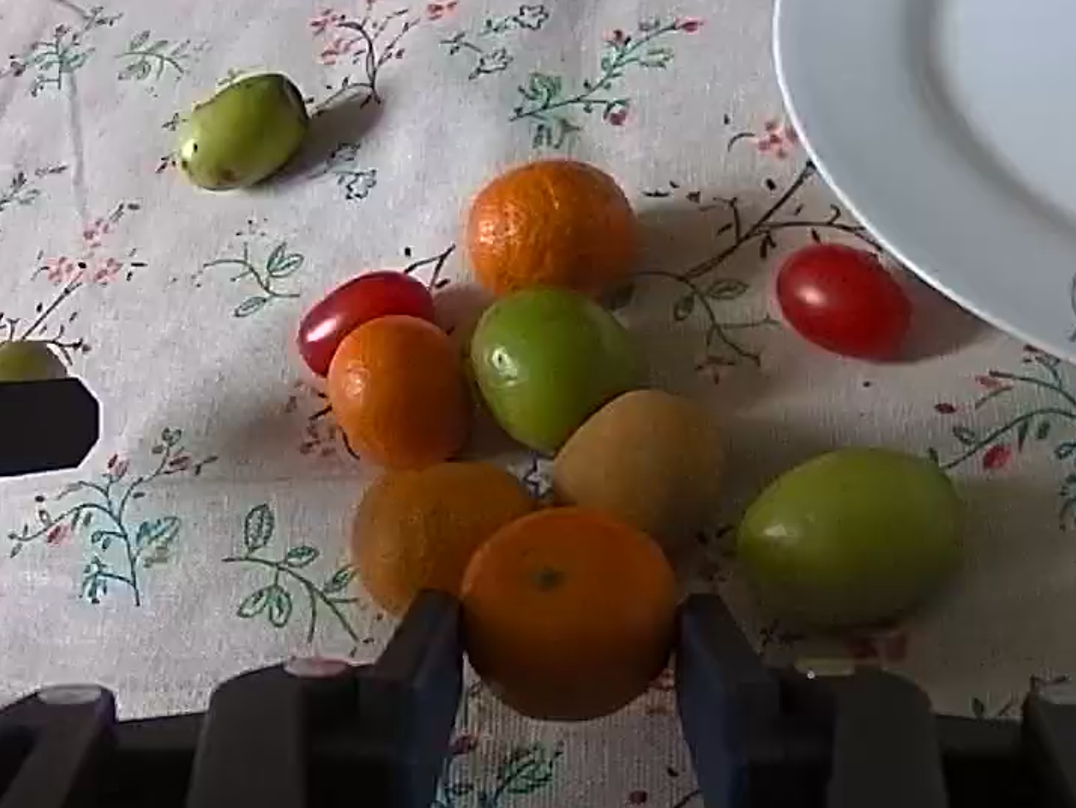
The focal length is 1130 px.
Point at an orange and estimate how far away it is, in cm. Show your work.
Pixel: (568, 612)
Edges: (569, 507), (569, 721)
Size in the image = 721 - 507 = 214 px
True size ~ 2.8 cm
Distance from the camera = focal length * true size / size in the image = 1130 * 2.8 / 214 = 14.8 cm
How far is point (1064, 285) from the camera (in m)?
0.186
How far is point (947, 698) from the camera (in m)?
0.163
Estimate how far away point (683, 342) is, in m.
0.220
